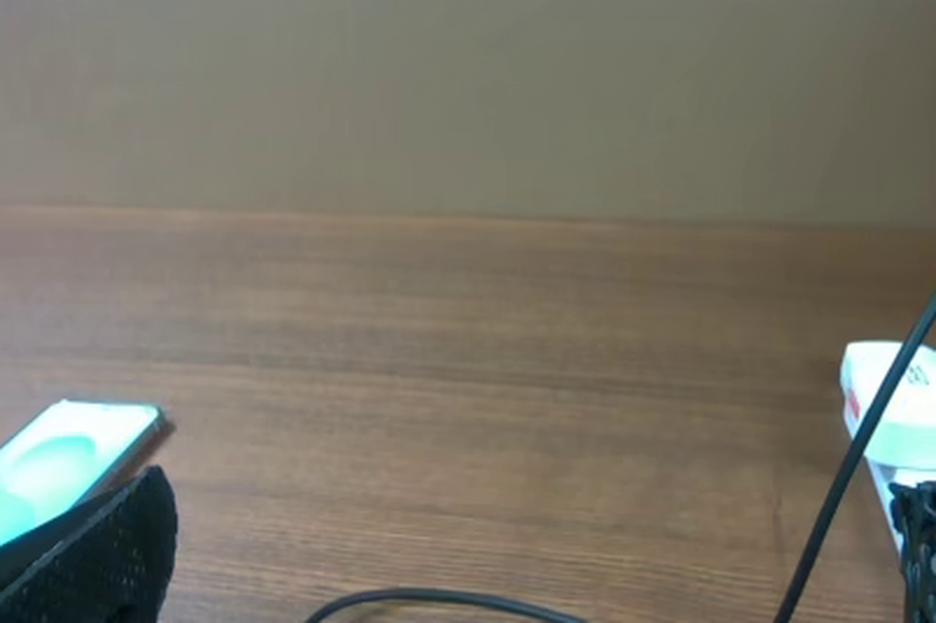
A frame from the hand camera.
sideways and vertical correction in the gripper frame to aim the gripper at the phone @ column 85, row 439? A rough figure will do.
Move 0.24 meters left and 0.18 meters down.
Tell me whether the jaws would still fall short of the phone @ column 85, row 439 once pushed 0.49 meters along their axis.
no
